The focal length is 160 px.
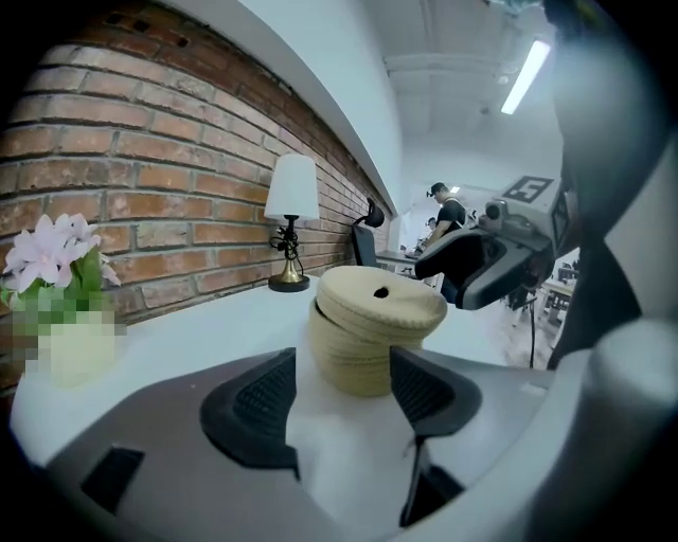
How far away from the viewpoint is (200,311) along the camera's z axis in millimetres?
279

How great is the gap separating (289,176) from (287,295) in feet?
1.058

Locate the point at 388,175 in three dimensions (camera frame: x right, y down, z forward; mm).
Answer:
(456, -936, 1399)

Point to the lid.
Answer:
[381,301]

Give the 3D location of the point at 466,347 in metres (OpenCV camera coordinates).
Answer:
(0.239, 0.148, 0.243)

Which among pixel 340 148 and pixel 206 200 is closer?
pixel 206 200

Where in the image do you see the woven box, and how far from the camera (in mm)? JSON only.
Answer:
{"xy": [356, 360], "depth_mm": 142}

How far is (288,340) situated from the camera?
0.248 metres

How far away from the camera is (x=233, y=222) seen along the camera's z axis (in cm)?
37.1

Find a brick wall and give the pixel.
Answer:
(159, 159)

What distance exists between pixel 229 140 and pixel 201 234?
0.835ft

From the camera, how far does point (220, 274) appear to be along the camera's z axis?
36.2 centimetres

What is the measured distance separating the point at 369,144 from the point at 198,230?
38.63 inches

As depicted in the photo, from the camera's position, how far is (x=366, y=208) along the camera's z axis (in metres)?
1.370

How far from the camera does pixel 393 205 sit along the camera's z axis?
2.095m

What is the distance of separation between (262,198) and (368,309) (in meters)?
0.480

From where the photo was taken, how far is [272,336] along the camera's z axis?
25.2cm

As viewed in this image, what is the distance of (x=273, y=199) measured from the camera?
0.380 metres

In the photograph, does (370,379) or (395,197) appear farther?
(395,197)

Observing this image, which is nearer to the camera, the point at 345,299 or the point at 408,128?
the point at 345,299
